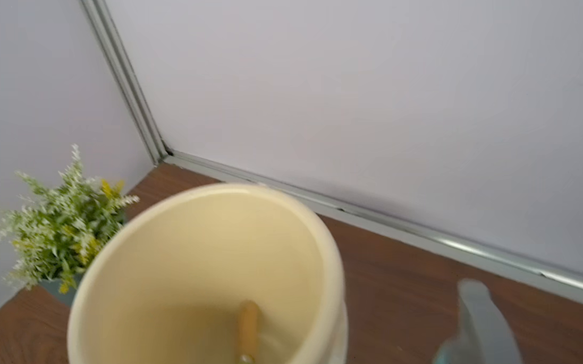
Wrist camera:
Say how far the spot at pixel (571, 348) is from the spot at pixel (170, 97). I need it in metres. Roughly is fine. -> ~0.62 m
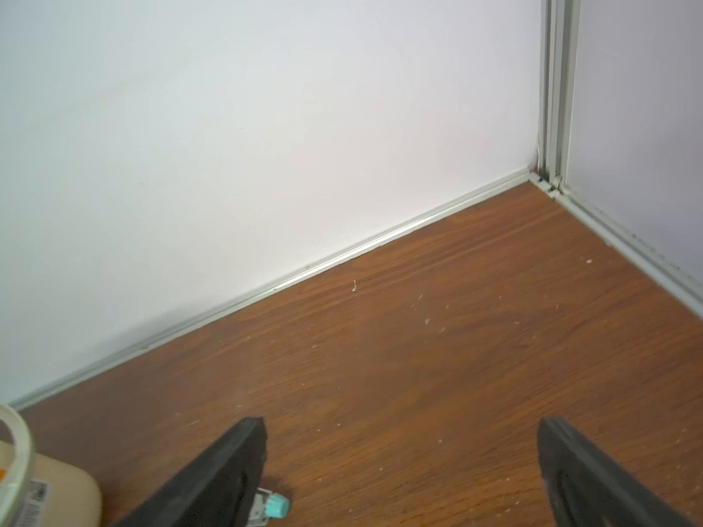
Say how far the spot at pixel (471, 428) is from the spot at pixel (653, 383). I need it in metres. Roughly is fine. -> ~0.15 m
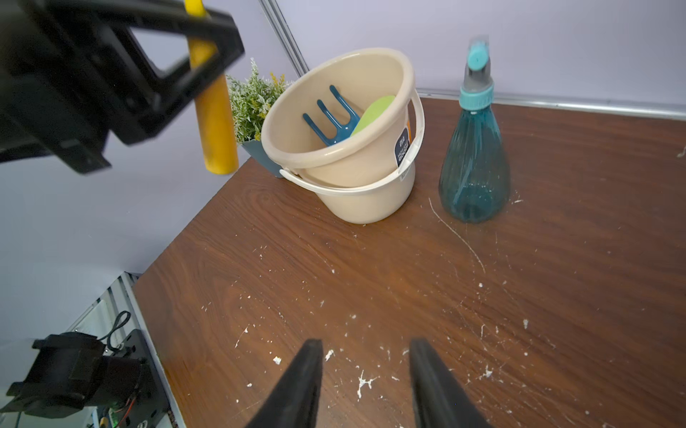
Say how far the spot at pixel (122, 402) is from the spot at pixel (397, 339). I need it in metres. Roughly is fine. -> ~0.44 m
